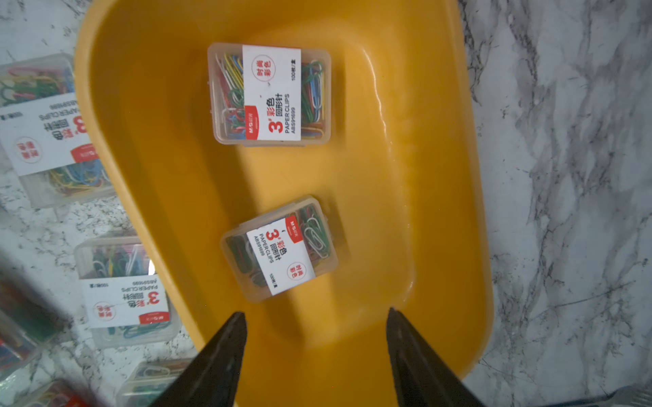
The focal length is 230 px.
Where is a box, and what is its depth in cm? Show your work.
Location: (263, 282)
Edges: (232, 270), (329, 229)
Apparent size = √((329 - 232)² + (270 - 229)²) = 105 px
True size ≈ 6.9 cm
Depth = focal length · true size / apparent size = 230 · 6.9 / 105 = 15.1 cm
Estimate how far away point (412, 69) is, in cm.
13.7
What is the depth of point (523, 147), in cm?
20.4
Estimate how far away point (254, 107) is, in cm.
12.8
